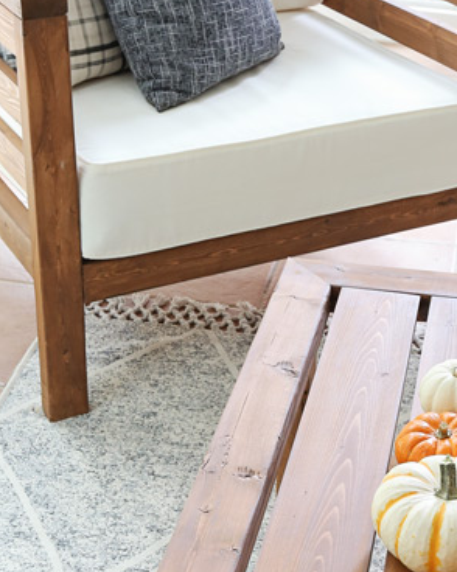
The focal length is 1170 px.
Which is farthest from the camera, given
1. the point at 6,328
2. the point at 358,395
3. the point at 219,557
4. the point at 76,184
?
the point at 6,328

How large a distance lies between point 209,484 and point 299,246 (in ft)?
2.45

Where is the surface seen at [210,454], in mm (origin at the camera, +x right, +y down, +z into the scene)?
(-19, 176, 1238)

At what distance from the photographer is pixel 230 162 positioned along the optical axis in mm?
1721

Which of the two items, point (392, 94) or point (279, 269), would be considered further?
point (279, 269)

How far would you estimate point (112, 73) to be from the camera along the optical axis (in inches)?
75.9

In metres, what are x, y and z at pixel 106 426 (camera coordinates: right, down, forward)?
(-0.19, 0.22, 1.83)

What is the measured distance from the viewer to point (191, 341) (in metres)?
2.04

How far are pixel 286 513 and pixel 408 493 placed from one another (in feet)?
0.42

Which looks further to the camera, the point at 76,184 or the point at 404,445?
the point at 76,184

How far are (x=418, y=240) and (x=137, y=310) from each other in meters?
0.64

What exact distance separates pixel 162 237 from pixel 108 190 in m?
0.13

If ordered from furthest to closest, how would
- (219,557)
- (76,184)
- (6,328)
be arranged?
1. (6,328)
2. (76,184)
3. (219,557)

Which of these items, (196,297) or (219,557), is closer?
(219,557)

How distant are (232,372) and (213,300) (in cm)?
24

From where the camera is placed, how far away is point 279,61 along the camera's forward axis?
2.01 metres

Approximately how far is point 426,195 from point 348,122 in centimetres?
23

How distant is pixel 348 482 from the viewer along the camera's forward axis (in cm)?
121

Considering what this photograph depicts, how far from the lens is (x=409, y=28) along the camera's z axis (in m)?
2.08

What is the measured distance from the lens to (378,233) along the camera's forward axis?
1942mm

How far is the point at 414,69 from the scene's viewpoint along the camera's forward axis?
1988 mm

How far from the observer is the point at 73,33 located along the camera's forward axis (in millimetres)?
1839

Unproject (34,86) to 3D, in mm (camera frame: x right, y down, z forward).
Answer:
(-256, -265, 1552)
